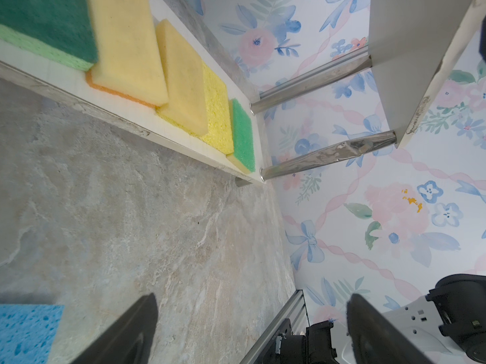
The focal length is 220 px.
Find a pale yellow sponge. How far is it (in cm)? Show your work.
Pixel: (184, 110)
Opposite edges: (175, 29), (183, 128)
Apparent span = √((183 - 175)² + (128 - 29)²) = 99 px
Real span ≈ 12.0 cm
Depth = focal length × real span / apparent span = 220 × 12.0 / 99 = 26.7 cm
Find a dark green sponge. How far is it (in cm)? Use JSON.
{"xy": [29, 9], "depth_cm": 13.9}
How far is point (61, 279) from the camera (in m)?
0.190
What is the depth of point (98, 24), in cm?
18.1
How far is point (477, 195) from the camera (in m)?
0.631
